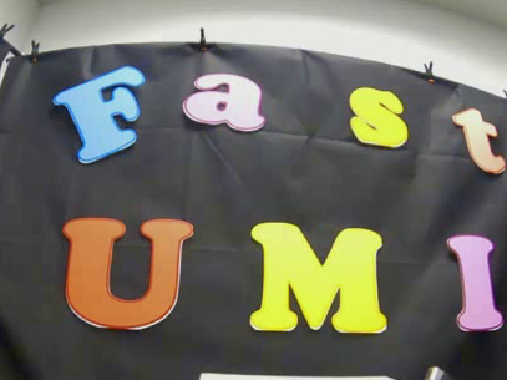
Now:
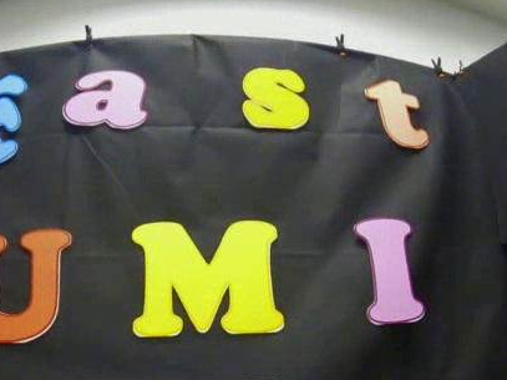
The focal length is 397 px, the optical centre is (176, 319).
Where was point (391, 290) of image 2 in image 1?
[477, 301]
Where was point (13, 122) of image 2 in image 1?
[131, 113]
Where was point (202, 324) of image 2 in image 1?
[315, 322]
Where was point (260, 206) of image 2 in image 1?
[367, 215]
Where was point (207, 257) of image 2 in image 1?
[321, 259]
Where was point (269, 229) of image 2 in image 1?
[375, 238]
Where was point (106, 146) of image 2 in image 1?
[226, 145]
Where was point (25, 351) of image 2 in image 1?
[135, 339]
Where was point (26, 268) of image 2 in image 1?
[146, 255]
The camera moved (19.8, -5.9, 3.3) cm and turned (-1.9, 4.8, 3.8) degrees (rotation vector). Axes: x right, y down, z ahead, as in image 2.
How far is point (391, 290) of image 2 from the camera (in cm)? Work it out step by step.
Match in image 1: (477, 301)
Lens distortion: too large to triangulate
Depth ≈ 89.5 cm
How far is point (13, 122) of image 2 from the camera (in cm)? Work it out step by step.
Match in image 1: (131, 113)
Lens distortion: too large to triangulate
Depth ≈ 89.1 cm
